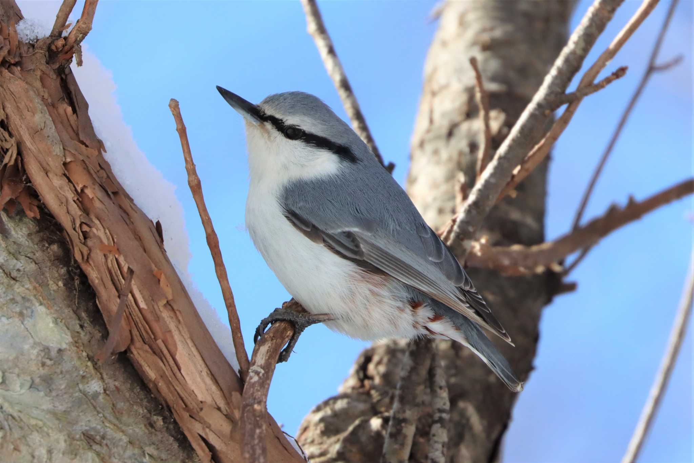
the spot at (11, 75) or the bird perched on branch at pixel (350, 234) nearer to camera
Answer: spot at (11, 75)
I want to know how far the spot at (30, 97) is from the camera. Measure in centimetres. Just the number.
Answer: 24
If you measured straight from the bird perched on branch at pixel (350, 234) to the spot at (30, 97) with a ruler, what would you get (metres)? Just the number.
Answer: 0.10
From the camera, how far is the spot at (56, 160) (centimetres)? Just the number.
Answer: 24
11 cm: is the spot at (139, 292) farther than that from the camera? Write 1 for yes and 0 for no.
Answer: 1
